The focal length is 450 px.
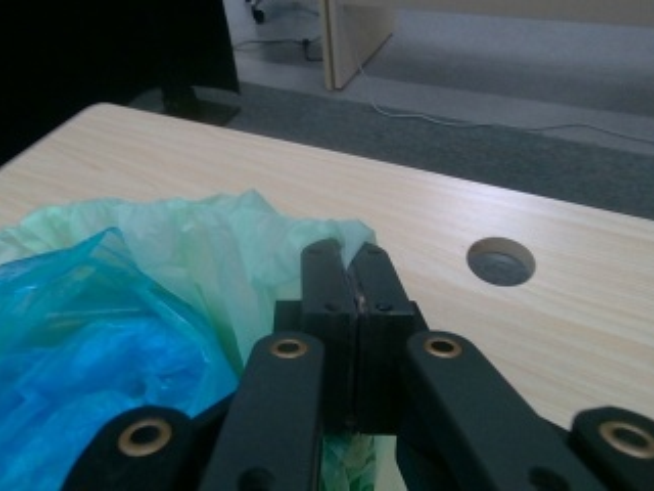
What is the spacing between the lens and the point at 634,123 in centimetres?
150.9

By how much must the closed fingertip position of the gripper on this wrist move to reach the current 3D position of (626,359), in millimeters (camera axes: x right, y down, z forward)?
(188, 66, 180)

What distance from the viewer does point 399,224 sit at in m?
0.39

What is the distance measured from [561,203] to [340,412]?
1.215 ft

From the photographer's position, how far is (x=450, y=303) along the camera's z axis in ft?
1.08

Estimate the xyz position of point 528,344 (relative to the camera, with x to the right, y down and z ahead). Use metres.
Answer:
(0.133, 0.066, 0.303)

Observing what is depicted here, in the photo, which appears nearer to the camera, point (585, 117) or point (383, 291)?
point (383, 291)

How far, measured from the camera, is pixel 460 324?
0.32 metres

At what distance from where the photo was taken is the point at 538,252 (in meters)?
0.35

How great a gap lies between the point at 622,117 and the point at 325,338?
181.3cm

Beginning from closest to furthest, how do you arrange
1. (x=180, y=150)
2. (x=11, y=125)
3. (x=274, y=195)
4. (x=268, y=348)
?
(x=268, y=348), (x=274, y=195), (x=180, y=150), (x=11, y=125)

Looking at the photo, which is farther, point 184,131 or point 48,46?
point 48,46

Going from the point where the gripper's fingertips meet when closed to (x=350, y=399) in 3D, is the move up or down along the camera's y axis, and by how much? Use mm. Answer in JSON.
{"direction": "down", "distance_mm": 22}

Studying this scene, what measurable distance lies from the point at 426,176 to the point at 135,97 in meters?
1.46

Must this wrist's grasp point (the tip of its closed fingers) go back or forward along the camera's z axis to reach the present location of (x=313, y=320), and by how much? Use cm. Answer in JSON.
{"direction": "back", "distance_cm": 3.3}

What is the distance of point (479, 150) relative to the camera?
147.3 cm

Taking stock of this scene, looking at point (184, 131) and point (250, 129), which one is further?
point (250, 129)

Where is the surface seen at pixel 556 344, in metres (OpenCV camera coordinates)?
(0.151, 0.066, 0.302)

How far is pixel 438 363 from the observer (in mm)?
68

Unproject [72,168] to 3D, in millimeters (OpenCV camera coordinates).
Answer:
(-290, -87, 487)

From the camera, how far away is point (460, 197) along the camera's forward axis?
0.40 metres

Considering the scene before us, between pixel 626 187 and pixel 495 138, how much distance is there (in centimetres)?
40.2

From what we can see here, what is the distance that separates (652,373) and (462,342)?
0.932ft

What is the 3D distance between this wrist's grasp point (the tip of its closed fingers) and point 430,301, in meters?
0.23

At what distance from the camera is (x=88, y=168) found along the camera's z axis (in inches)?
19.09

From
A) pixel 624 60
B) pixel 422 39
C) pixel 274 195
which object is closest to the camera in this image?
pixel 274 195

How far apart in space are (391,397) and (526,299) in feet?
0.91
